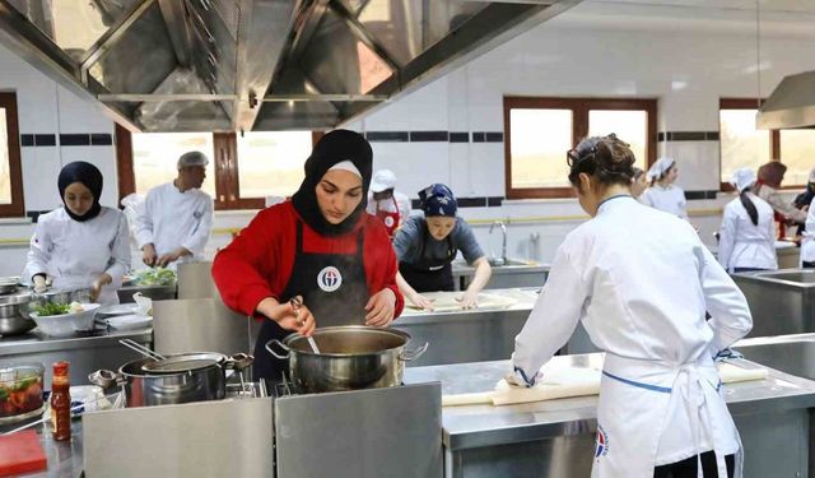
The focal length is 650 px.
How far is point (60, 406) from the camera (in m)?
1.518
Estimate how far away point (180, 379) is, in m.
1.307
